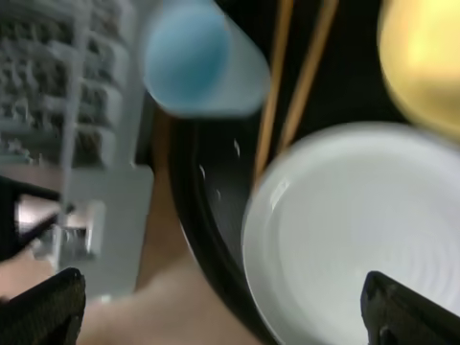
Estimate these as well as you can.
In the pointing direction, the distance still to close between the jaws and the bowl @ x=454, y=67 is 13.3 cm.
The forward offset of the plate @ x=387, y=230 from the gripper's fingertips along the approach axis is 11.2 cm.
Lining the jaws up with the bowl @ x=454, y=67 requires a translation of 14.6 cm right and 5.0 cm up.
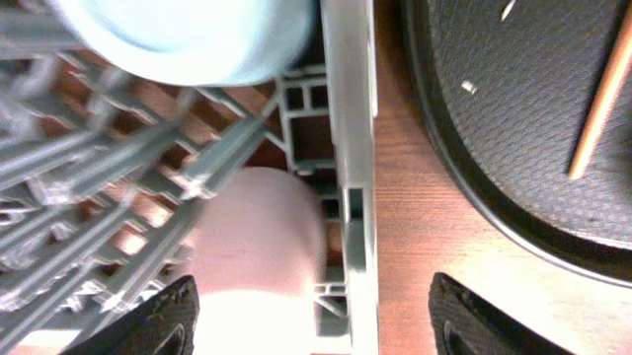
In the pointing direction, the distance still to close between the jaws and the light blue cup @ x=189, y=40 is 1.5 cm.
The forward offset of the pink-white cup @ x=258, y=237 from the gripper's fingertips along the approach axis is 3.9 cm.
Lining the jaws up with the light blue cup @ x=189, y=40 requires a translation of 3.1 cm left and 6.8 cm up.
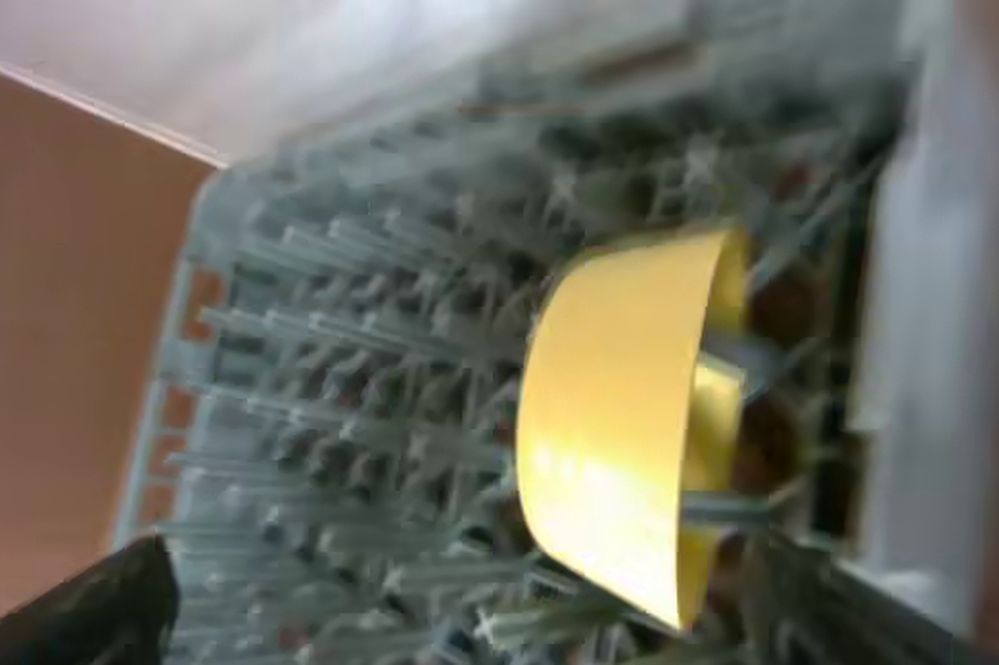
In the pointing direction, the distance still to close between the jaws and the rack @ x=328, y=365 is 33.3 cm.
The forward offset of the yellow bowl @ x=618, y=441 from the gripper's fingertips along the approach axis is 6.4 cm.
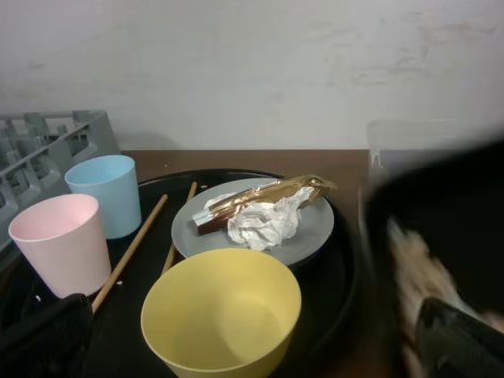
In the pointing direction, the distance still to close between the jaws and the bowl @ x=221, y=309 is 15.8 cm.
